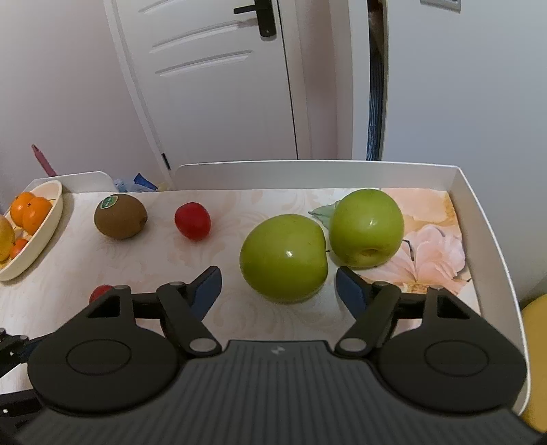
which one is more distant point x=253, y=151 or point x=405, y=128 Point x=253, y=151.
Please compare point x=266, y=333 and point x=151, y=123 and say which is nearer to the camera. Point x=266, y=333.
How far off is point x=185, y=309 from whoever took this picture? 3.0 inches.
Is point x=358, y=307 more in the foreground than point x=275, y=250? Yes.
